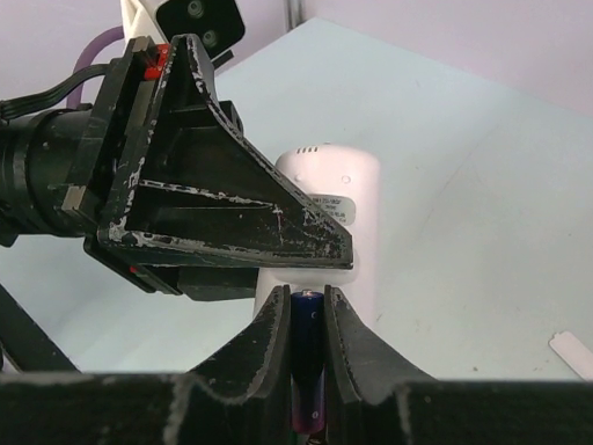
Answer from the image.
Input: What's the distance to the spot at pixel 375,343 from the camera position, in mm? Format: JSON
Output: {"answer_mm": 94}
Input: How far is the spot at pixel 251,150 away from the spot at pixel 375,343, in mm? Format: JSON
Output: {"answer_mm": 103}
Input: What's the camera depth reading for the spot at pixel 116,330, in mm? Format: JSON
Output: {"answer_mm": 475}
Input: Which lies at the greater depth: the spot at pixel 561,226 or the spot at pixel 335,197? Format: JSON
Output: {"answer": "spot at pixel 561,226"}
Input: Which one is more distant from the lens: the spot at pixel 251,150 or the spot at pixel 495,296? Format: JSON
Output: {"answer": "spot at pixel 495,296"}
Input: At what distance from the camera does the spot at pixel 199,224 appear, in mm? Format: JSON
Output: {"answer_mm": 169}
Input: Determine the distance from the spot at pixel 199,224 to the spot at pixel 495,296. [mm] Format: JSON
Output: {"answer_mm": 397}
